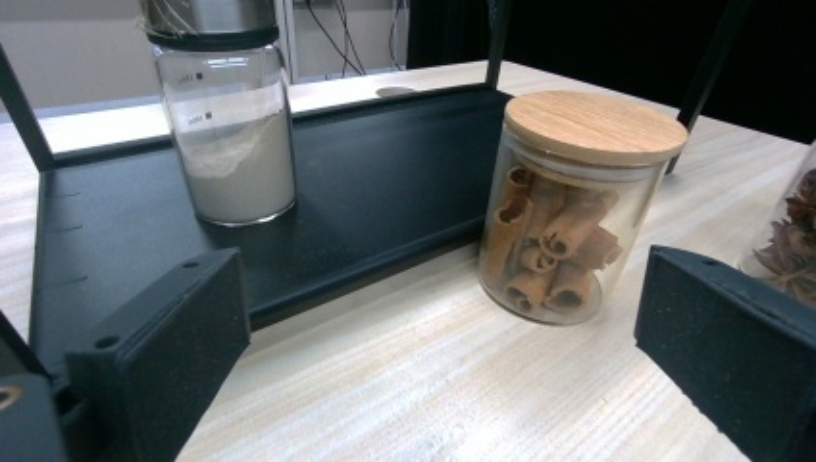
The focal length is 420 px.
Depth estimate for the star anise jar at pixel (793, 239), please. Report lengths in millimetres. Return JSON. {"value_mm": 225}
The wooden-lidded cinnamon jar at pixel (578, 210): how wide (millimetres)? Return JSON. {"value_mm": 71}
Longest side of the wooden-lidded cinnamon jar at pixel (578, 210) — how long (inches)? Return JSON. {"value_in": 4.7}
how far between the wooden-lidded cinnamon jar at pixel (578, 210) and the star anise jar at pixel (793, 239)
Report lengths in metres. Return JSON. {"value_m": 0.143}
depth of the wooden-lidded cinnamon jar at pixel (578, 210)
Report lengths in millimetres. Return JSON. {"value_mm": 182}
